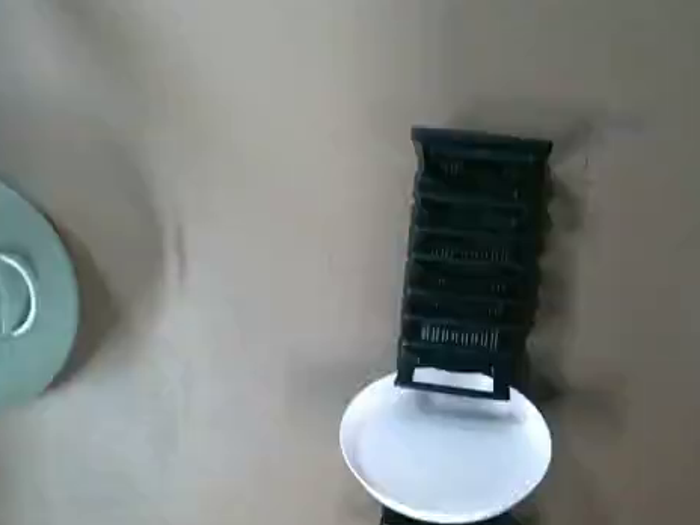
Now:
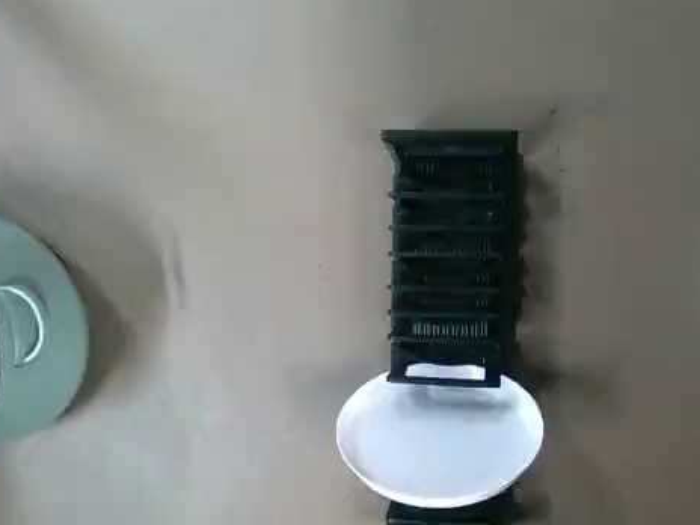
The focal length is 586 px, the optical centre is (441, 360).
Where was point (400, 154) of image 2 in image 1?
[426, 153]
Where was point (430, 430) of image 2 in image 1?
[434, 439]
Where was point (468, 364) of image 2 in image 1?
[476, 373]
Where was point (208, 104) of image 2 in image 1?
[227, 79]
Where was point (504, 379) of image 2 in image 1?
[513, 392]
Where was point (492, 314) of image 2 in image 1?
[505, 325]
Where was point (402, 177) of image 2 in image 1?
[424, 176]
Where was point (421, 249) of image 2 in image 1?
[438, 252]
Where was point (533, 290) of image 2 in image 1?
[547, 302]
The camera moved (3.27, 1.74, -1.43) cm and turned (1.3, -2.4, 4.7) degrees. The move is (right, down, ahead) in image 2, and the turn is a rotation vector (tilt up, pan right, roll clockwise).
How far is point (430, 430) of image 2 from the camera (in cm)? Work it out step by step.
Match in image 1: (434, 439)
Lens distortion: small
With the camera's turn undone = (434, 439) rotated by (-1.3, 2.4, -4.7) degrees = (466, 452)
Disparity in x = 466 - 430 = 36 px
Pixels from centre = 466 - 441 = 25 px
Depth = (focal length * move right - pixels from centre * move ahead) / disparity = (586 * 3.27 - 25 * (-1.43)) / 36 = (1916.22 - (-35.75)) / 36 = 1951.97 / 36 = 54.2 cm
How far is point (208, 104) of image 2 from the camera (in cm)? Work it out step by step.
Match in image 1: (227, 79)
Lens distortion: small
With the camera's turn undone = (227, 79) rotated by (-1.3, 2.4, -4.7) degrees = (235, 116)
Disparity in x = 235 - 208 = 27 px
Pixels from centre = 235 - 441 = -206 px
Depth = (focal length * move right - pixels from centre * move ahead) / disparity = (586 * 3.27 - (-206) * (-1.43)) / 27 = (1916.22 - 294.58) / 27 = 1621.64 / 27 = 60.1 cm
